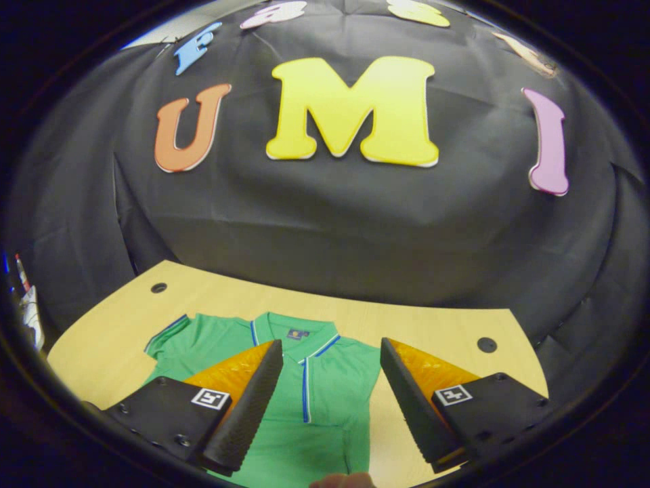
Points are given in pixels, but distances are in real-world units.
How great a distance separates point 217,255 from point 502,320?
0.796m

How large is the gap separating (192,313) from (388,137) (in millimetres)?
592

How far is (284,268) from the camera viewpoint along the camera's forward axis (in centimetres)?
52.4

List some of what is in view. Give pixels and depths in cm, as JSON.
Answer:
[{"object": "wooden table", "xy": [434, 329], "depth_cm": 39.6}, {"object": "green polo shirt", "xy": [326, 413], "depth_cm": 21.8}]

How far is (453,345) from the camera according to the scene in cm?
34.2

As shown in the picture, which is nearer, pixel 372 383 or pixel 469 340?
pixel 372 383

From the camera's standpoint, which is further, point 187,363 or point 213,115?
point 213,115

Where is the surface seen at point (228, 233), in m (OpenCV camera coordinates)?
(-0.246, -0.032, 0.516)

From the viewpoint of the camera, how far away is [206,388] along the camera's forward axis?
0.066 m

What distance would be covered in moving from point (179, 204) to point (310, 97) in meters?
0.465

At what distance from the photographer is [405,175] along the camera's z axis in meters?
0.375

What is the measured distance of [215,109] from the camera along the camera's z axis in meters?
0.403

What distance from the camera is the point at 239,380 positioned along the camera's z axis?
8.5 centimetres

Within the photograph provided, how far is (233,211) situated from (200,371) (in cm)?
40.2

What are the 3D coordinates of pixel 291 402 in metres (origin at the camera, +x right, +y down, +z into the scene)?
(-0.051, 0.265, 0.238)

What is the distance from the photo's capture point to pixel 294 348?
350 millimetres

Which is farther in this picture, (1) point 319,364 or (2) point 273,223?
(2) point 273,223

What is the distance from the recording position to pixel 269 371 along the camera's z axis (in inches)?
4.24
